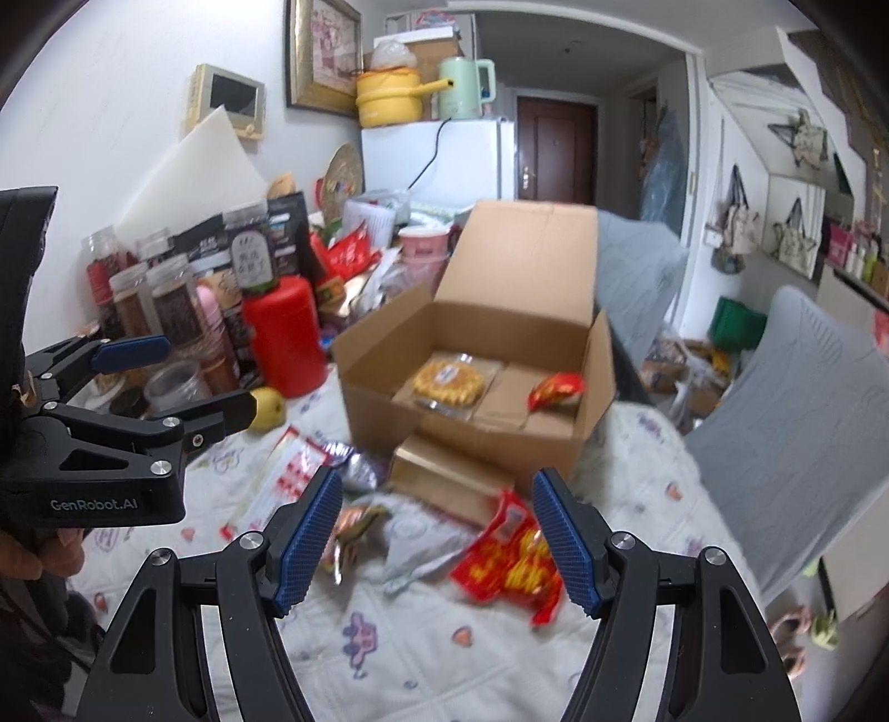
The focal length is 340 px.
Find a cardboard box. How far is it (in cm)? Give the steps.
Location: (430, 472)
Edges: (393, 458), (498, 501)
Size in pixels = √((498 - 393)² + (501 - 458)²) = 113 px
True size ≈ 9.0 cm
Depth = focal length · true size / size in pixels = 340 · 9.0 / 113 = 27.1 cm
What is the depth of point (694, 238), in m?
1.391
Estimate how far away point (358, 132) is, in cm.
102.5
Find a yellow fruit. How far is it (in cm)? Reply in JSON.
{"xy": [270, 417], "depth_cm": 38.1}
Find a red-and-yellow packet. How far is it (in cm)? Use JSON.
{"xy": [510, 562], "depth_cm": 23.4}
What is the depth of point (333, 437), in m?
0.384
